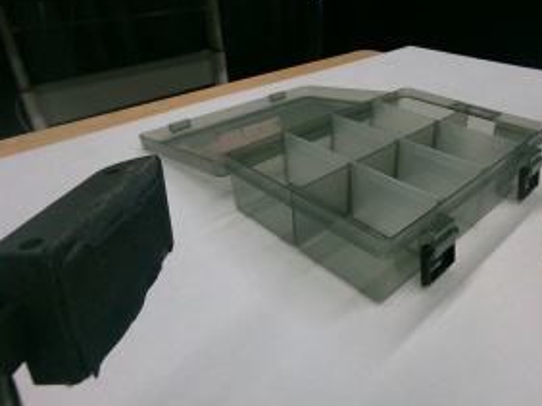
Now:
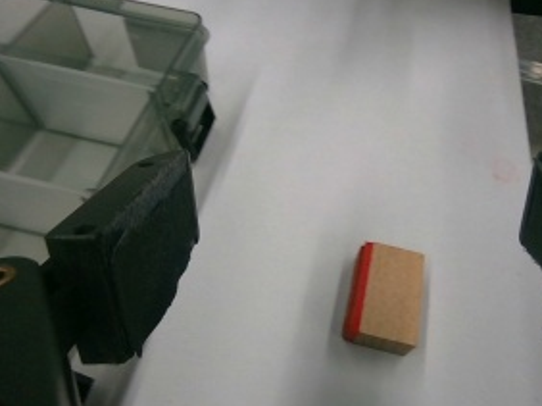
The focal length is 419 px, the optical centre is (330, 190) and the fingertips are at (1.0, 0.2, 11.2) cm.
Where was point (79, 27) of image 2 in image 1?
[465, 125]
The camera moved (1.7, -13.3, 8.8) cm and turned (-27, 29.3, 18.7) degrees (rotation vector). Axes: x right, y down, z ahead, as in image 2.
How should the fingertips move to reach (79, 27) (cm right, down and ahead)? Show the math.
Same point in image 1: (465, 125)
Lens distortion: small
With the camera's turn undone = (465, 125) rotated by (27, -29.3, -18.7) degrees = (177, -123)
Disparity in y = -123 − 27 = -150 px
Pixels from centre = -123 − 190 = -313 px
Depth = (focal length × move down − pixels from centre × move ahead) ÷ disparity = (419 × (-13.3) − (-313) × 8.8) ÷ (-150) = (-5572.7 − (-2754.4)) ÷ (-150) = -2818.3 ÷ (-150) = 18.8 cm
Right of the camera ≈ -11.4 cm
Down from the camera ≈ -7.4 cm
From the fingertips = (right, down, depth) − fingertips = (-11.4, -7.4, 18.8) − (1.0, 0.2, 11.2) = (-12.4, -7.6, 7.6) cm
If I closed now, would that point be between the fingertips? no
